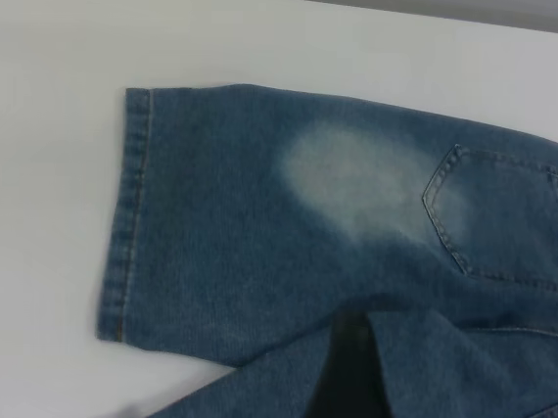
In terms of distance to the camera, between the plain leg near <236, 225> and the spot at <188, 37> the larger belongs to the spot at <188, 37>.
